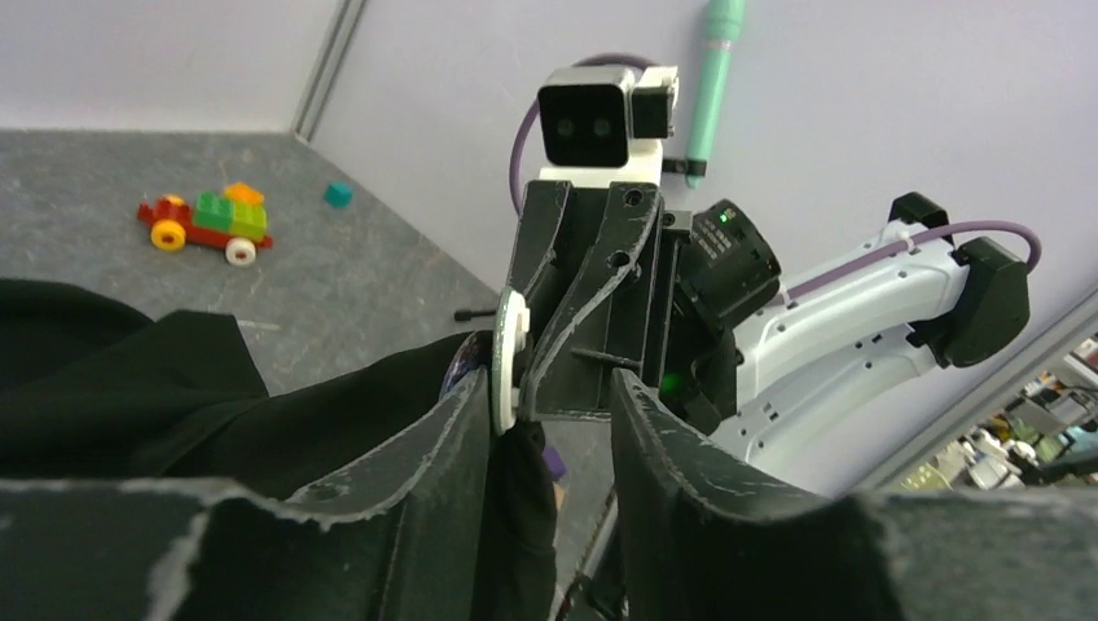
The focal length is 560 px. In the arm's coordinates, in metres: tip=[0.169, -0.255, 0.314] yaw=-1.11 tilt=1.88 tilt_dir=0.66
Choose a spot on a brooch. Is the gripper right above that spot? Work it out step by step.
Brooch: at (509, 356)
Spot straight below the gripper: below the picture
Gap right in the picture ≈ -0.008 m
Gap up in the picture ≈ 0.022 m
Picture right, in the arm's axes = (cos(yaw), sin(yaw)) = (cos(-1.11), sin(-1.11)) = (0.445, -0.896)
Picture up, in the arm's axes = (-sin(yaw), cos(yaw)) = (0.896, 0.445)
Move = gap right × picture right + gap up × picture up = -0.008 × (0.445, -0.896) + 0.022 × (0.896, 0.445) = (0.016, 0.017) m
Goal = tip + move = (0.169, -0.255) + (0.016, 0.017) = (0.185, -0.238) m
Length of the move = √(0.016² + 0.017²) = 0.023 m
Lined up (within 0.02 m)? 0.023 ≥ 0.02, so no
